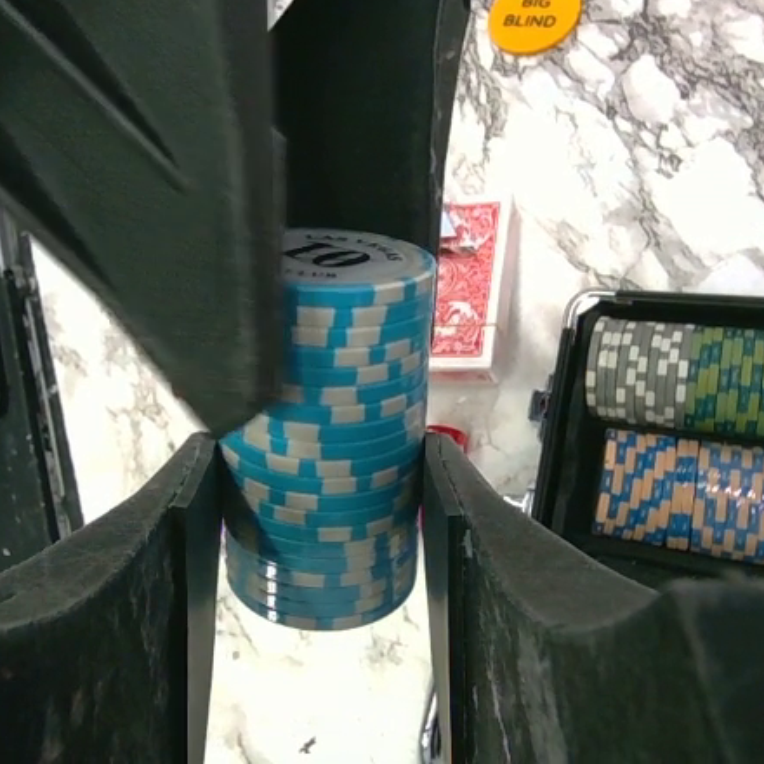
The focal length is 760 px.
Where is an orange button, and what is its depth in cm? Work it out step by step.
Pixel: (539, 7)
Opposite edges: (490, 14), (579, 14)
Apparent span = 579 − 490 = 89 px
Real span ≈ 4.7 cm
Distance from the camera = focal length × real span / apparent span = 760 × 4.7 / 89 = 40.1 cm
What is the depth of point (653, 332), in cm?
27.8
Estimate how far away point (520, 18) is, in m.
0.399
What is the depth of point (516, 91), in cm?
39.0
